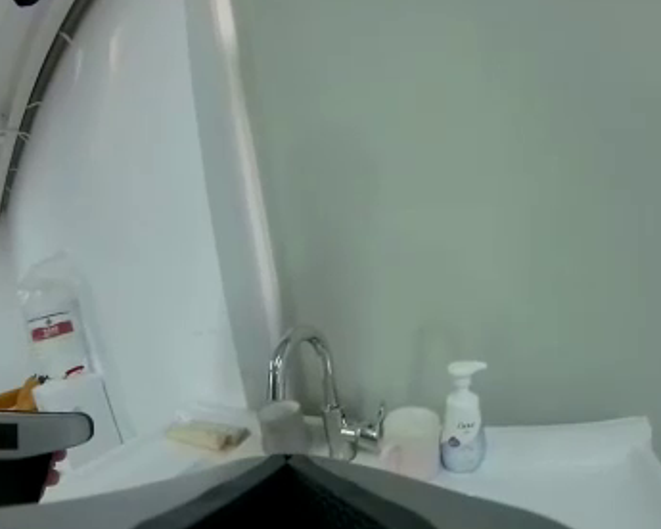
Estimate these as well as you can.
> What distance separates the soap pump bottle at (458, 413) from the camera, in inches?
The soap pump bottle at (458, 413) sits 14.2 inches from the camera.
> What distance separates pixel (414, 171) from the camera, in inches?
Pixel (414, 171) sits 23.0 inches from the camera.
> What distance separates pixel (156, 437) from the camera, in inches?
Pixel (156, 437) sits 22.0 inches from the camera.
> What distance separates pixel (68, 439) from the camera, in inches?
Pixel (68, 439) sits 5.2 inches from the camera.
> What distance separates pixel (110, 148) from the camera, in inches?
Pixel (110, 148) sits 31.5 inches from the camera.
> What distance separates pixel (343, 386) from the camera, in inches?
Pixel (343, 386) sits 25.8 inches from the camera.
